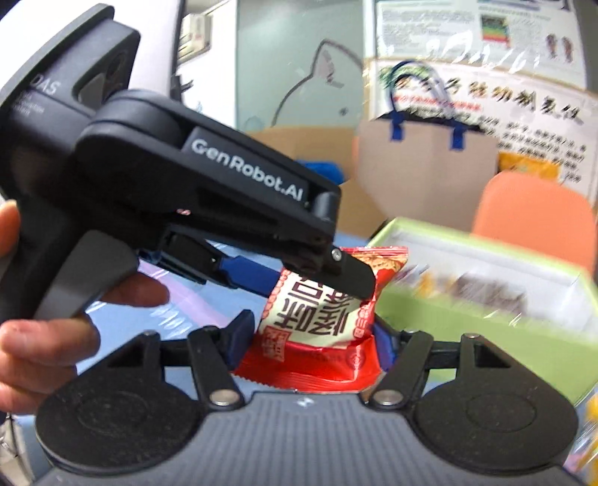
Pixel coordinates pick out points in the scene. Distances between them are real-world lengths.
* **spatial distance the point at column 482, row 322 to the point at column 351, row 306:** 0.13 m
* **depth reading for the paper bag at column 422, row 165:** 0.72 m
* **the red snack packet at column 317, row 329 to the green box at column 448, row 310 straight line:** 0.13 m
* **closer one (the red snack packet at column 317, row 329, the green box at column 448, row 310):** the red snack packet
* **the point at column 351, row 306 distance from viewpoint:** 0.13 m
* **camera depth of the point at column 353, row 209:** 0.73 m
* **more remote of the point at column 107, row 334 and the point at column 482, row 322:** the point at column 107, row 334
